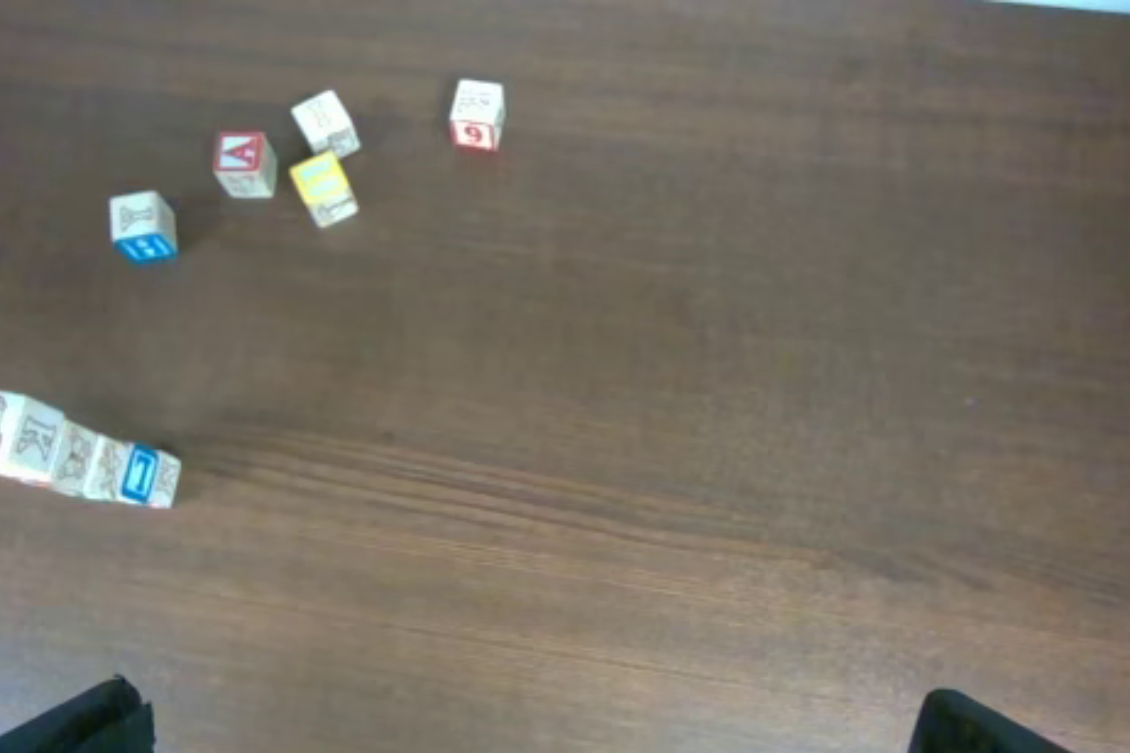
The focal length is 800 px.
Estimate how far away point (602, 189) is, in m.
0.535
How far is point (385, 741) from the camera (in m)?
0.447
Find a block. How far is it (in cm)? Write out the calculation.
Location: (243, 155)
Edges: (244, 133), (244, 196)
Size in the image = 196 - 133 = 63 px
Actual size ≈ 4.0 cm
Distance = focal length * actual size / size in the image = 800 * 4.0 / 63 = 50.8 cm
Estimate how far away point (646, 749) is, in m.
0.443
